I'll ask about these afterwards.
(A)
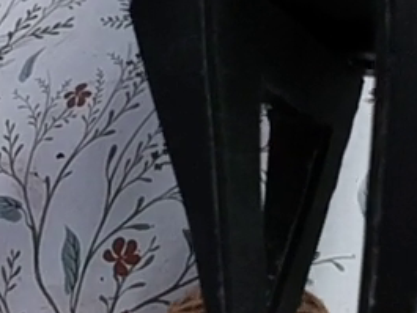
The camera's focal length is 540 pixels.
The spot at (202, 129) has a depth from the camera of 9 cm.
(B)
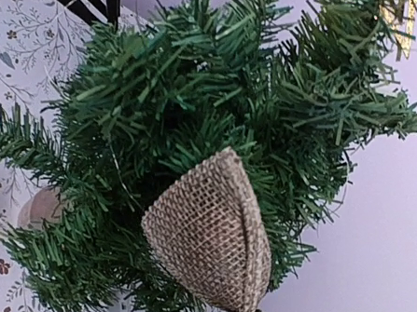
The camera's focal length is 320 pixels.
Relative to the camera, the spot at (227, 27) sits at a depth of 16 cm.
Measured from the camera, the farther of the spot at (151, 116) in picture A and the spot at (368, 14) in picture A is the spot at (151, 116) in picture A.
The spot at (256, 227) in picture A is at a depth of 10 cm.
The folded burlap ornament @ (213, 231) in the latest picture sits 9 cm from the camera.
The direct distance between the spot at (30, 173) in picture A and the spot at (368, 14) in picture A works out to 18 cm.
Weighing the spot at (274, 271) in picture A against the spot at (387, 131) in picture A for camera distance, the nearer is the spot at (387, 131) in picture A.
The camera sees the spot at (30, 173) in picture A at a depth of 23 cm.
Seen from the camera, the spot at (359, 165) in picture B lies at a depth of 52 cm.
